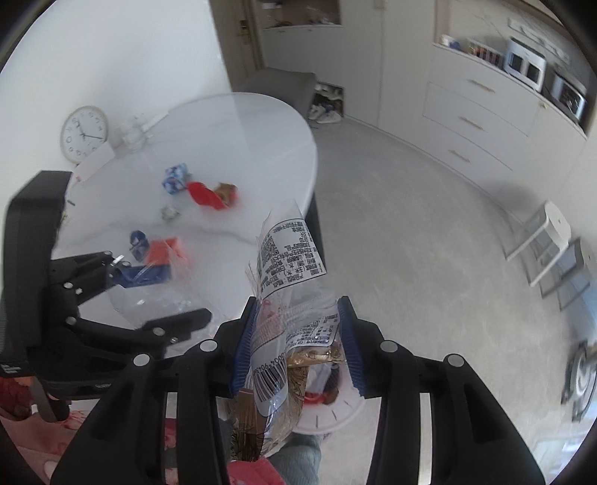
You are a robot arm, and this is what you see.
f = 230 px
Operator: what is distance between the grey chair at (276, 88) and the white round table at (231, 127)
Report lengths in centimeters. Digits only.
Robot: 27.3
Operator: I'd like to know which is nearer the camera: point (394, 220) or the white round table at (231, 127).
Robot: white round table at (231, 127)
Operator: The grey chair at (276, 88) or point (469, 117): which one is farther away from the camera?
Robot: point (469, 117)
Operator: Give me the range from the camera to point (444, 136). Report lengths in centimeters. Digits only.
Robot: 132.2
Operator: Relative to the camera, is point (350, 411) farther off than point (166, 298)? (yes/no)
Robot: yes
